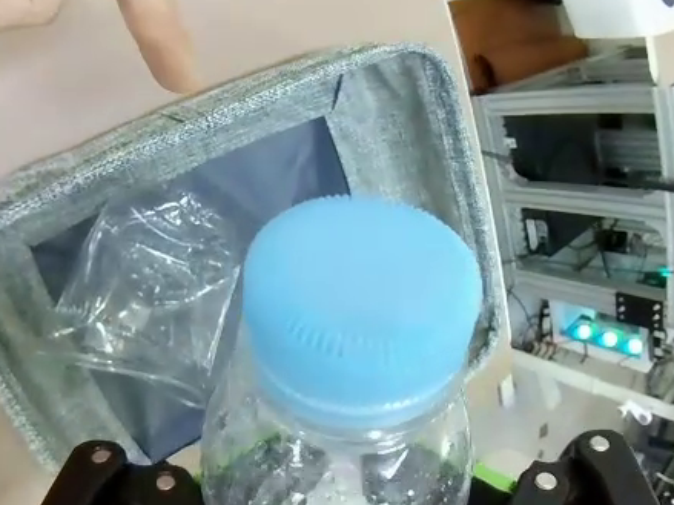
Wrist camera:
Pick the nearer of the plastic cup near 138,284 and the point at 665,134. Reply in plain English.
Going with the plastic cup near 138,284.

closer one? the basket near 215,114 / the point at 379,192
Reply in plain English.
The basket near 215,114 is in front.

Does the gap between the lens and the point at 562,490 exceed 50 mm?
Yes

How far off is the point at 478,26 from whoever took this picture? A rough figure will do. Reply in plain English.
1575 mm or so.

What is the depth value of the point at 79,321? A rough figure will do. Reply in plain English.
I'd say 286 mm.

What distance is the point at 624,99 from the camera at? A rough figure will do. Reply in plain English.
It's about 1148 mm away.

